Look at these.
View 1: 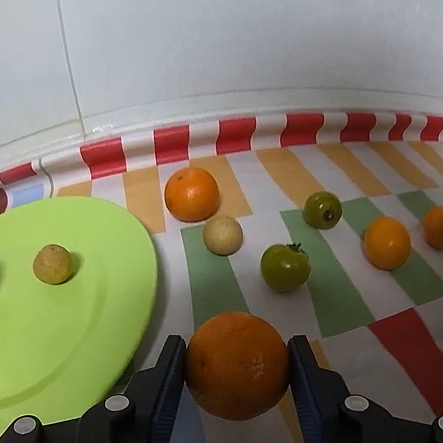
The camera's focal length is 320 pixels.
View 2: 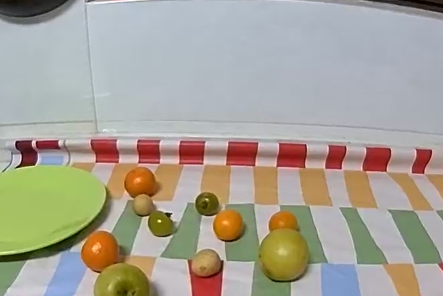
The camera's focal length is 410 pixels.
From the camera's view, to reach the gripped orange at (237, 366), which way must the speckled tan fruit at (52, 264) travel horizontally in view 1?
Right.

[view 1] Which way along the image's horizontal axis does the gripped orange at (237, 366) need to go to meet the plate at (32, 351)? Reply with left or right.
Left.

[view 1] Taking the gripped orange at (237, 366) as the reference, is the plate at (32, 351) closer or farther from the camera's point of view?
Farther.

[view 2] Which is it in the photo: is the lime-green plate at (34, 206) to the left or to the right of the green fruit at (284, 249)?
Left.

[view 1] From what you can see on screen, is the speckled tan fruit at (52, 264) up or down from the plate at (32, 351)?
Up.

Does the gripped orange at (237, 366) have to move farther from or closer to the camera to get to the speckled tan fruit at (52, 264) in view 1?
Farther.

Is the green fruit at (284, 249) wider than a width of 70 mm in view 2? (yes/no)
No.

